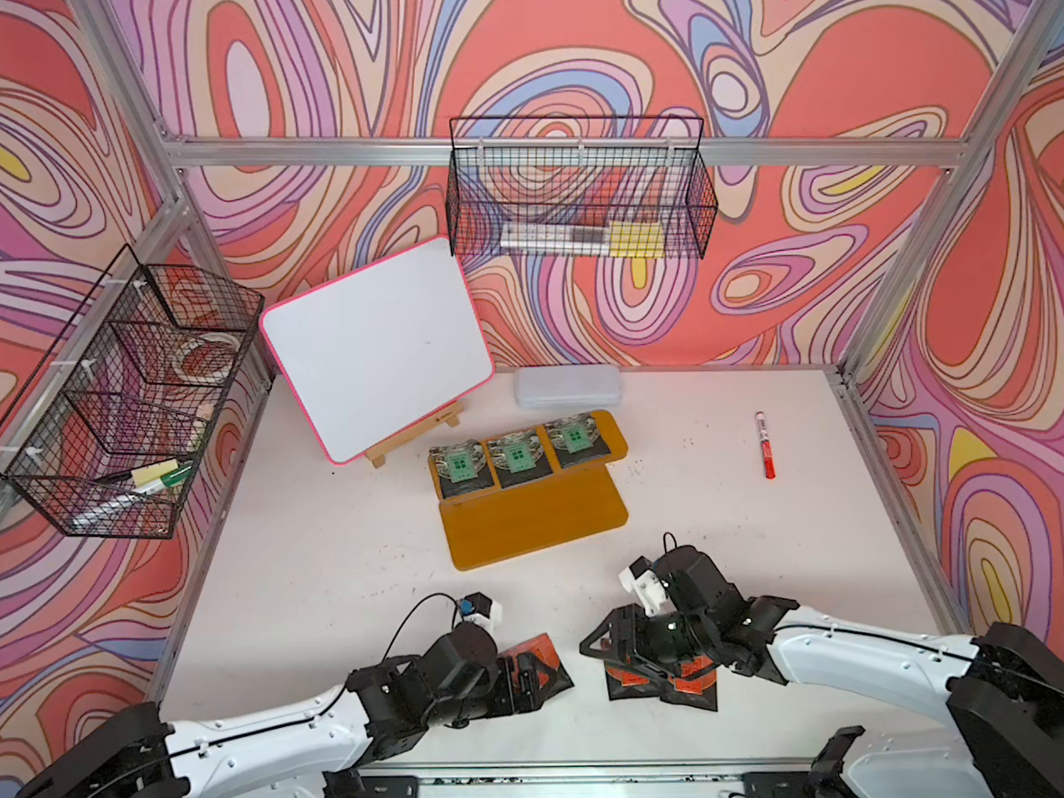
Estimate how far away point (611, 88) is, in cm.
87.1
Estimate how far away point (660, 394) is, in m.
1.201
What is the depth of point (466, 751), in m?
0.799
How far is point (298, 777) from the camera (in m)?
0.549
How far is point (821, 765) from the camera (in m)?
0.666
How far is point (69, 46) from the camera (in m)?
0.748
